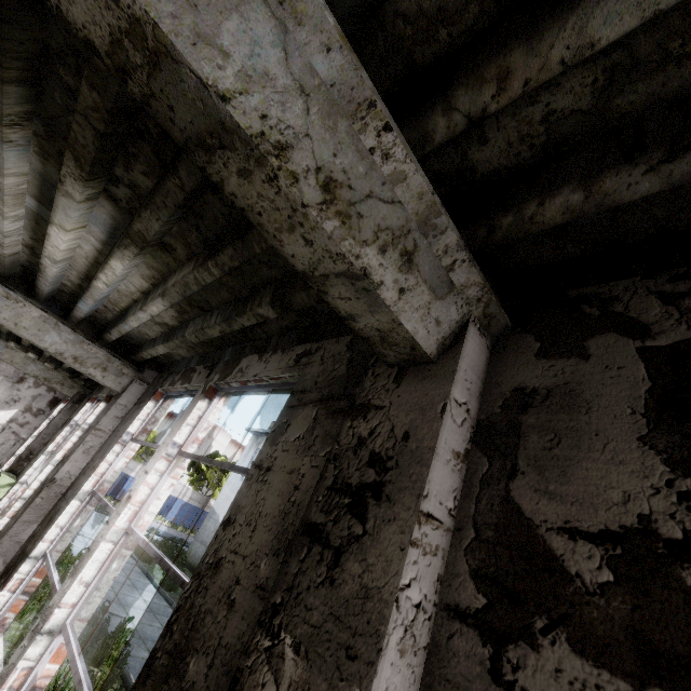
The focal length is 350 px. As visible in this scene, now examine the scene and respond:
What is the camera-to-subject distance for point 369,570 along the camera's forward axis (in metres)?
1.13

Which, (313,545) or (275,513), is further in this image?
(275,513)

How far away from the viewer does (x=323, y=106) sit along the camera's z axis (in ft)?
3.59

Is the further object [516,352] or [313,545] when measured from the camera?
[516,352]

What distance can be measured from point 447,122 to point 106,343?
6.39m

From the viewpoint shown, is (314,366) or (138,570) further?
(138,570)

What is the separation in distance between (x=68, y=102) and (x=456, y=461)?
3.01m

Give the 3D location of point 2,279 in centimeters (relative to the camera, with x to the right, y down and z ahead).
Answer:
(-512, -99, 516)

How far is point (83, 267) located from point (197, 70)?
4151 mm

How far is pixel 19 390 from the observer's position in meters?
13.7

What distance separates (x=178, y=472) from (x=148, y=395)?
7.90 feet

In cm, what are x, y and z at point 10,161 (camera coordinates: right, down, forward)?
(-260, -143, 268)

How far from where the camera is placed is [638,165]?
3.83 feet

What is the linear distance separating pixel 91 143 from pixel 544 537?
119 inches

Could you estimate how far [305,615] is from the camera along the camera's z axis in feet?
3.86

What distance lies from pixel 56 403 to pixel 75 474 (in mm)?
12315

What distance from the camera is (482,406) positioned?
5.07 feet

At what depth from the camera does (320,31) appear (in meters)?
1.02

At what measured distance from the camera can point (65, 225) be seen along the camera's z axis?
307 centimetres

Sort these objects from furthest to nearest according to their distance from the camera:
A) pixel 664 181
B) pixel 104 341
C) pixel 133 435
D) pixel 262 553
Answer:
pixel 104 341, pixel 133 435, pixel 262 553, pixel 664 181

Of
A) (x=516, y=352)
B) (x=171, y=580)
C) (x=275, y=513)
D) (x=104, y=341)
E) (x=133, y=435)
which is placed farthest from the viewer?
(x=171, y=580)

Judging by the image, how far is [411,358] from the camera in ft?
5.24

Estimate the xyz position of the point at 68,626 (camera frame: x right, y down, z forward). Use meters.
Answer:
(-2.27, 2.31, 2.83)
